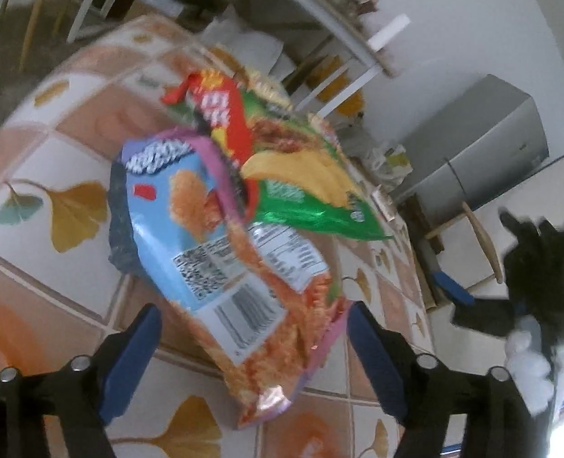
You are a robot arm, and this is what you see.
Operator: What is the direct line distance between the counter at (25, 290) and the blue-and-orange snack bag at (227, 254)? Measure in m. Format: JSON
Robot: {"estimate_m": 0.108}
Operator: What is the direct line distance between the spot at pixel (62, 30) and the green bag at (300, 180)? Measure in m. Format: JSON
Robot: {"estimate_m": 1.483}
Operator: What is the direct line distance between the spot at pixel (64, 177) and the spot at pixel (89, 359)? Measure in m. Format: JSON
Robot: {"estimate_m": 0.118}
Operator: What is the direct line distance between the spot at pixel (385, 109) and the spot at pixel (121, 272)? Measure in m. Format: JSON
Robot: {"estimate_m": 2.358}
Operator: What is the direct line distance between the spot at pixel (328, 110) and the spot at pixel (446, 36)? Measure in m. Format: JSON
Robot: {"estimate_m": 1.680}
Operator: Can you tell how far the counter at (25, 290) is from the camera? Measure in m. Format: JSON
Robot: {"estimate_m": 0.086}
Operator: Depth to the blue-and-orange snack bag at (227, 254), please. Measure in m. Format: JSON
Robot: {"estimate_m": 0.150}
